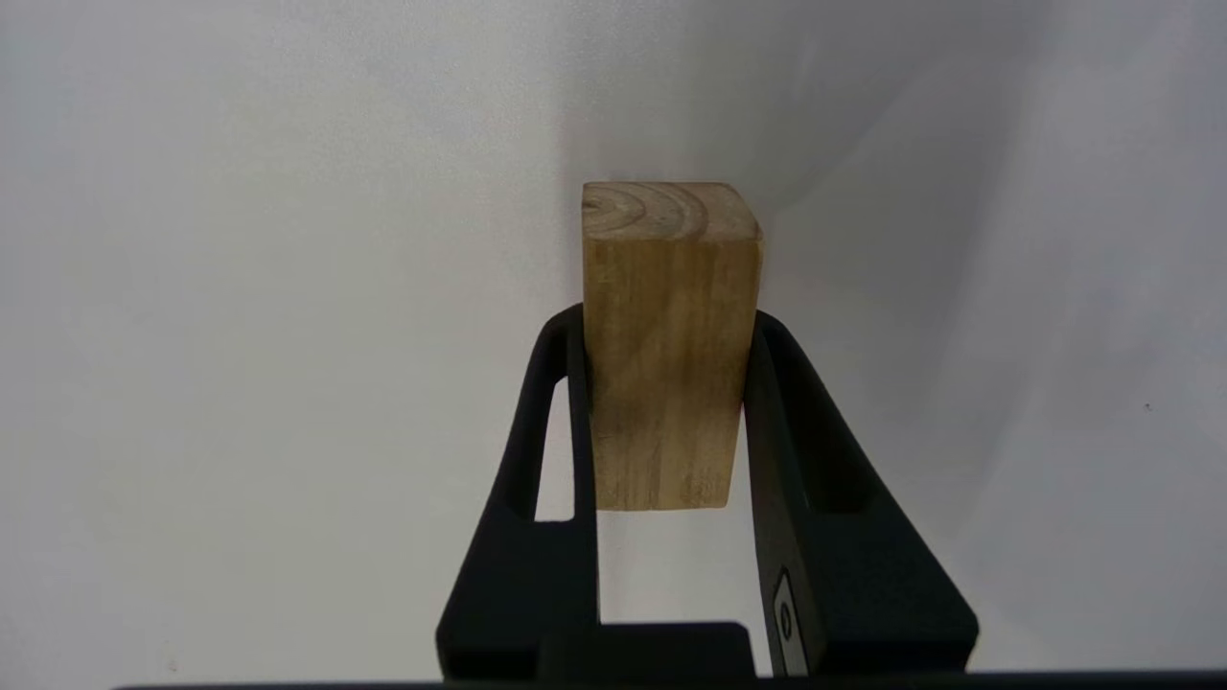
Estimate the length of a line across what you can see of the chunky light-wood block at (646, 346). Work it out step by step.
True size ≈ 2.8 cm
Endpoints: (585, 346), (750, 346)
Size in the image = 750 - 585 = 165 px
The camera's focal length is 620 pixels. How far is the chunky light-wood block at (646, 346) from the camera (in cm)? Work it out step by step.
Distance from the camera = focal length × true size / size in the image = 620 × 2.8 / 165 = 10.5 cm
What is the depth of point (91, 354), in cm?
18.3
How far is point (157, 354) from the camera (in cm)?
18.0
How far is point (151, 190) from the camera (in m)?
0.15
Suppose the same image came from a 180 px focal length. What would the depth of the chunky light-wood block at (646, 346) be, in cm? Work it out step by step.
Distance from the camera = focal length × true size / size in the image = 180 × 2.8 / 165 = 3.1 cm
